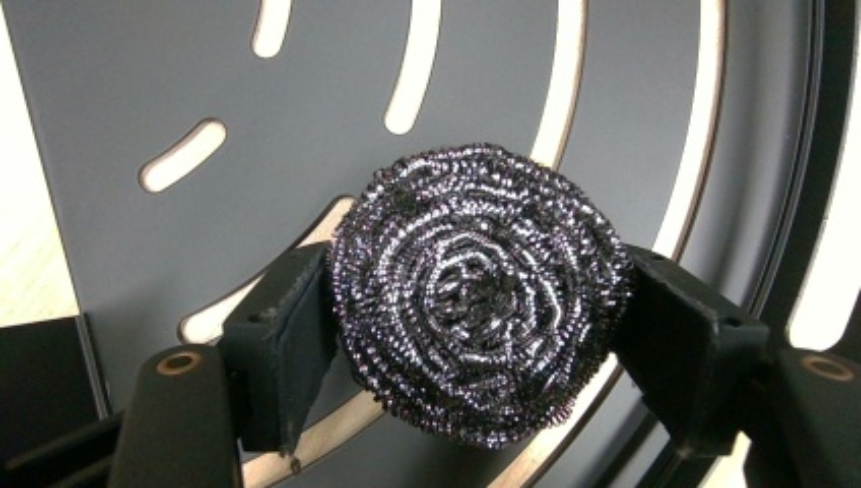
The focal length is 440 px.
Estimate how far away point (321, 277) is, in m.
0.085
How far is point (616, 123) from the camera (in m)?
0.122
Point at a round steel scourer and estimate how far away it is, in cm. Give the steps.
Position in the image: (480, 265)
Edge pixels: (339, 225), (604, 358)
Size in pixels = sqrt((604 - 339)^2 + (358 - 225)^2) = 297 px
True size ≈ 5.4 cm
Depth = focal length * true size / size in pixels = 440 * 5.4 / 297 = 8.0 cm
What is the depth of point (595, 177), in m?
0.121
